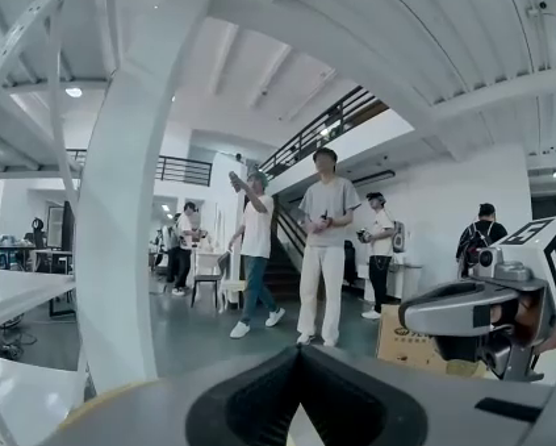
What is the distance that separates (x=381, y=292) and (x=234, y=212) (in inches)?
99.36

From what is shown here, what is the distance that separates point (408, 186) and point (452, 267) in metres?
1.667

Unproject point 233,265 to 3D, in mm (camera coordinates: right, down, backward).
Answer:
(-646, 593, -2767)

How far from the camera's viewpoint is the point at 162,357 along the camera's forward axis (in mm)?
1320

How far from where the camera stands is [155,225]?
5138 mm

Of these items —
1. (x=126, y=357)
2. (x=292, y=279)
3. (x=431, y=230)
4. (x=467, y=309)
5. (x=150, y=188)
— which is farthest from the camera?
(x=292, y=279)

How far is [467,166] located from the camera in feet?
7.876

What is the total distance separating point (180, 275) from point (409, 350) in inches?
142.05

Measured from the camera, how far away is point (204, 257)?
3064 mm

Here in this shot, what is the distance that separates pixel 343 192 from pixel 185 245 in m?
3.059

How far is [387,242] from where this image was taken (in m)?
2.658

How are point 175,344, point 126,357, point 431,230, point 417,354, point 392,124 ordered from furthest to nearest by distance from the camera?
point 431,230 > point 392,124 > point 175,344 > point 417,354 > point 126,357

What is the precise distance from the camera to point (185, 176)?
5793 millimetres

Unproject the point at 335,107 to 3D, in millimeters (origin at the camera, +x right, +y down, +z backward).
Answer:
(1129, -2382, -3725)

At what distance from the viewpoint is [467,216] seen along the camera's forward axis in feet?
7.614

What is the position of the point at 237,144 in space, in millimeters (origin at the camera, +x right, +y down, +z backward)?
(-1340, -2604, -6396)

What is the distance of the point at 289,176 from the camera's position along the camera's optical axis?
15.783 ft

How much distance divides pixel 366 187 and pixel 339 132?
130.6 cm

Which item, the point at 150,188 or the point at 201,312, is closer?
the point at 150,188

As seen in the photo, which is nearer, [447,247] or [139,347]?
[139,347]

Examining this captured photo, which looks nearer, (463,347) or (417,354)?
(463,347)

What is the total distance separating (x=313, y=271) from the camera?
1761mm

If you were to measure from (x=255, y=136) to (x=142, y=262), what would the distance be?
6.442 meters
